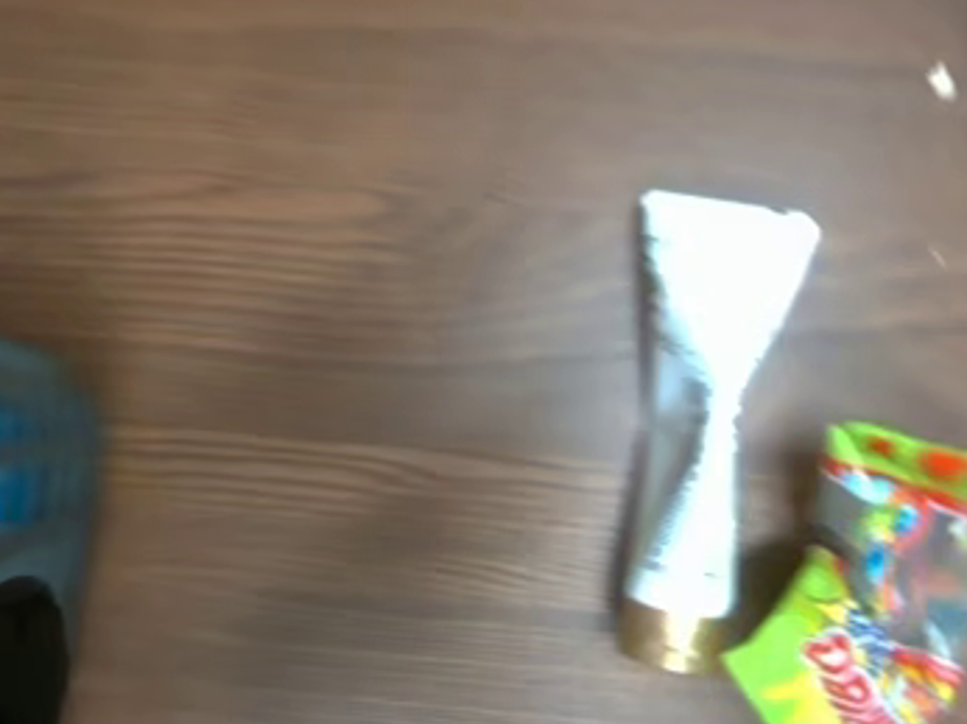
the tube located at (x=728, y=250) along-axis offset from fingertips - 33.4 centimeters
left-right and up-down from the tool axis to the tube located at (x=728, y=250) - right 9.6 centimeters, down 9.3 centimeters
